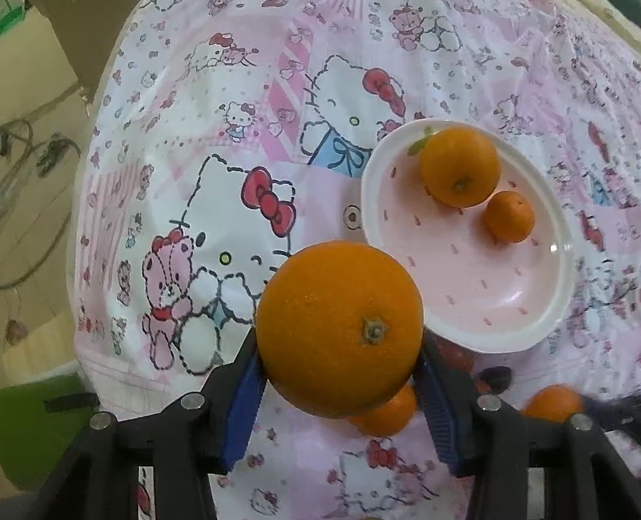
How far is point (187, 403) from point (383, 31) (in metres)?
0.381

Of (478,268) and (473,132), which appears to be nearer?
(473,132)

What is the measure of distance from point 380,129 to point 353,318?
0.676ft

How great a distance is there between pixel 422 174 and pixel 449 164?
0.026 m

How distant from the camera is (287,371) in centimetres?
9.5

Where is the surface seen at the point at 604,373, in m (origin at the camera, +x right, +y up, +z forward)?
(0.263, -0.109, 0.208)

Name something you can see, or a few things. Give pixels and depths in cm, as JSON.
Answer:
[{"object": "pink plate", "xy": [470, 281], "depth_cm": 23.3}]

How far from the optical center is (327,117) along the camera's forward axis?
24.5 cm

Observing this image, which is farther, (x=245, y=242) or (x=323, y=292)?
(x=245, y=242)

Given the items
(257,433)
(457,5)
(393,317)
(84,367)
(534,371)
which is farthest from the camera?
(457,5)

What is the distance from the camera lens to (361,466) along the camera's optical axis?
0.174 meters

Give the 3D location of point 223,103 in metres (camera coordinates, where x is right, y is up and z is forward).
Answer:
(-0.074, 0.116, 0.218)

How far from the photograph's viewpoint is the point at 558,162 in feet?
0.900

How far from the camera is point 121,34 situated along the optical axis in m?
0.228

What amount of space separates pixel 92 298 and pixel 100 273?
0.027 m

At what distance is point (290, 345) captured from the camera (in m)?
0.094

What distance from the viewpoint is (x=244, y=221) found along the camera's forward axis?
0.200 m

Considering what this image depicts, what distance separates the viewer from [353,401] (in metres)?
0.094
